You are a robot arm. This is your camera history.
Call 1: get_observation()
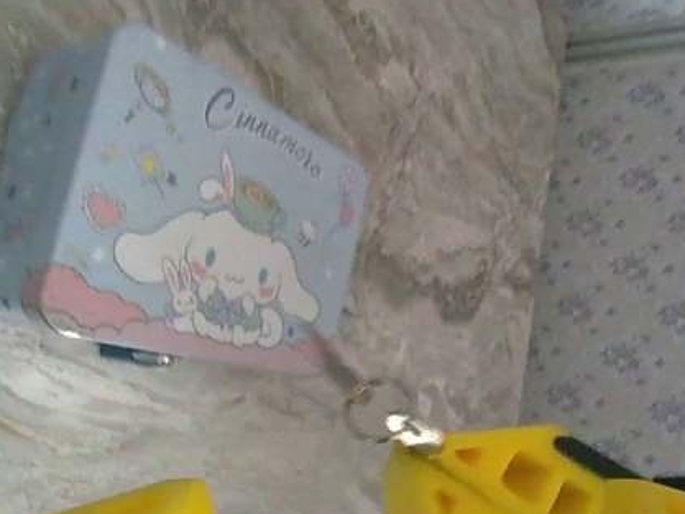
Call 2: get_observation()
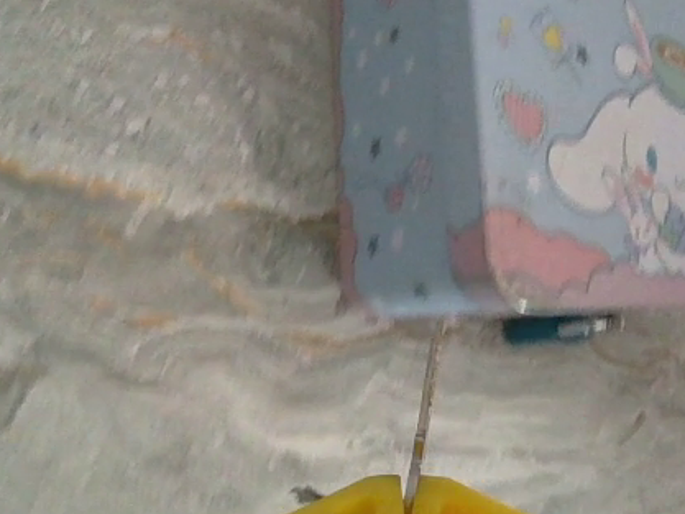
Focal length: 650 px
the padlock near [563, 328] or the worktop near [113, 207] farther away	padlock
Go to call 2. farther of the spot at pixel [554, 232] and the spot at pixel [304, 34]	spot at pixel [304, 34]
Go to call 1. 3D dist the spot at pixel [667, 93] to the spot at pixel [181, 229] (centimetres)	74
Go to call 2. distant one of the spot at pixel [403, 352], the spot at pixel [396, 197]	spot at pixel [403, 352]
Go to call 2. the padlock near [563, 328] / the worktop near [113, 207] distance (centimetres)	16
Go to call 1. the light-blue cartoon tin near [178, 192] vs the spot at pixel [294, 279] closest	light-blue cartoon tin near [178, 192]
